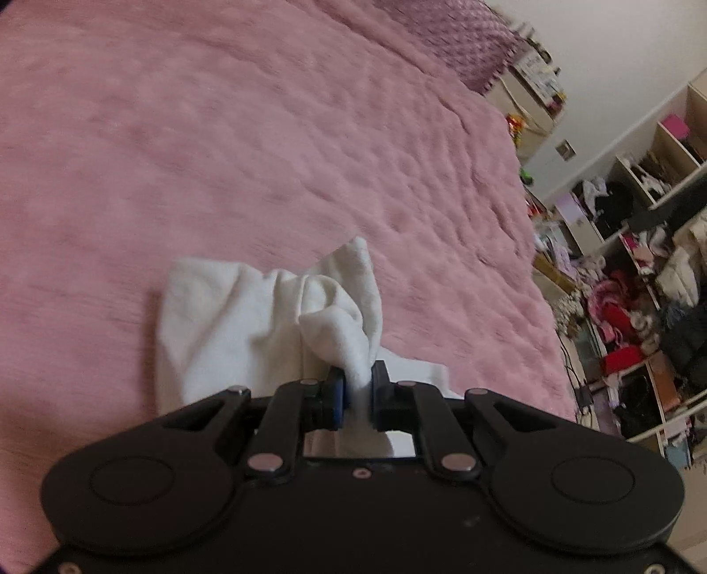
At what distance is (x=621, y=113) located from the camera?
4.569 ft

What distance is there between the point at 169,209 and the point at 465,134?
822mm

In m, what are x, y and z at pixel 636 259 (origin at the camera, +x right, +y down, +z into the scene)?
(1.609, -0.171, 1.456)

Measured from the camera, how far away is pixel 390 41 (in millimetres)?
837

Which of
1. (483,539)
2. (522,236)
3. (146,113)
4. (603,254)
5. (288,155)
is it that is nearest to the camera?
(483,539)

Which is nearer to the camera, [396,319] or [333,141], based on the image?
[396,319]

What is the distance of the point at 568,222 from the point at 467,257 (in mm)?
565

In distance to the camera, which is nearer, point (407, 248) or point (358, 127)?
point (407, 248)

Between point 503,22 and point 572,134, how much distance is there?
0.950 m

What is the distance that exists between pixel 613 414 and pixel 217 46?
2.202m

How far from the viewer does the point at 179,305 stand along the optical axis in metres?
0.196

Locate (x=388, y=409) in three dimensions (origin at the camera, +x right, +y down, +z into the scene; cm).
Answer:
(0.8, 4.1, 10.7)

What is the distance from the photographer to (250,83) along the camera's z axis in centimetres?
48.9

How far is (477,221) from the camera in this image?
0.738 meters

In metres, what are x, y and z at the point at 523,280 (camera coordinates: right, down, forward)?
(0.355, -0.018, 0.676)

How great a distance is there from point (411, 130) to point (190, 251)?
24.92 inches

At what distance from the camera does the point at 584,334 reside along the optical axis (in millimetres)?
1617

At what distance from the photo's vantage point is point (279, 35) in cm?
55.7

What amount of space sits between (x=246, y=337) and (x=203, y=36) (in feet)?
2.095

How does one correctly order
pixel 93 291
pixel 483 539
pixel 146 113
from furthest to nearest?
pixel 146 113 > pixel 93 291 > pixel 483 539

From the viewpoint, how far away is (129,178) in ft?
0.860

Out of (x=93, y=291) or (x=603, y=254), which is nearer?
(x=93, y=291)

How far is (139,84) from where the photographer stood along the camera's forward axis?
32.4 centimetres
